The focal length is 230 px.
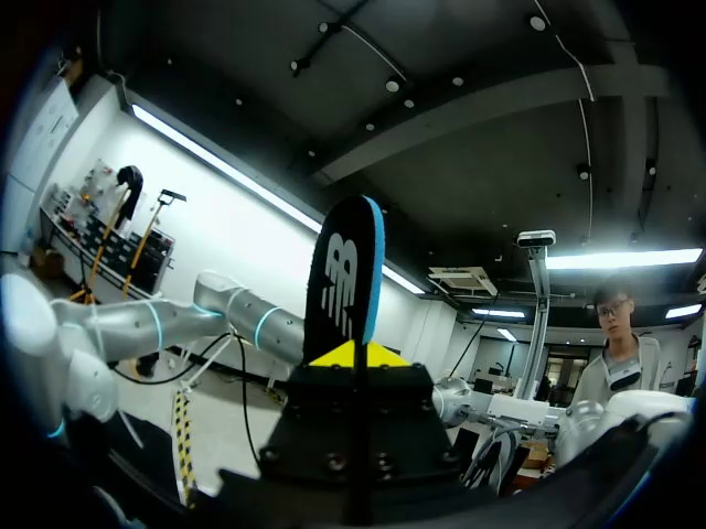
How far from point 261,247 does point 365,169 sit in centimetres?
183.8

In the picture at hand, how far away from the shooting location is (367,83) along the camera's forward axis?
1855mm

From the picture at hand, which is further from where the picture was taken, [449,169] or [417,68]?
[449,169]

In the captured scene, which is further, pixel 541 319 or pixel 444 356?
pixel 444 356

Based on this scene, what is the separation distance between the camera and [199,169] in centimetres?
251.7

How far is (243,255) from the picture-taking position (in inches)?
114.45

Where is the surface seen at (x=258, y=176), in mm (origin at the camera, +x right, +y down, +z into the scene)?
(-1325, -1109, 2771)

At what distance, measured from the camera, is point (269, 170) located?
9.406 feet

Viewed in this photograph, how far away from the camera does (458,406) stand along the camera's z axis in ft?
1.507

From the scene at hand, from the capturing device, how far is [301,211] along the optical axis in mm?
3036

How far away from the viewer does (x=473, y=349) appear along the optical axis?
19.667 feet

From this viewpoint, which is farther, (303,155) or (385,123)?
(303,155)

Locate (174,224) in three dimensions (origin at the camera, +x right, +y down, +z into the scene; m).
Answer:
(-2.369, -0.459, 2.297)

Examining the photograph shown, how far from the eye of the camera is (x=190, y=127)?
211.4 centimetres

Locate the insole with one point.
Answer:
(344,276)

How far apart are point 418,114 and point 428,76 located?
44.0cm

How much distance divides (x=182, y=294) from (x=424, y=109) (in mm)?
3386

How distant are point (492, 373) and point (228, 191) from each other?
7.786m
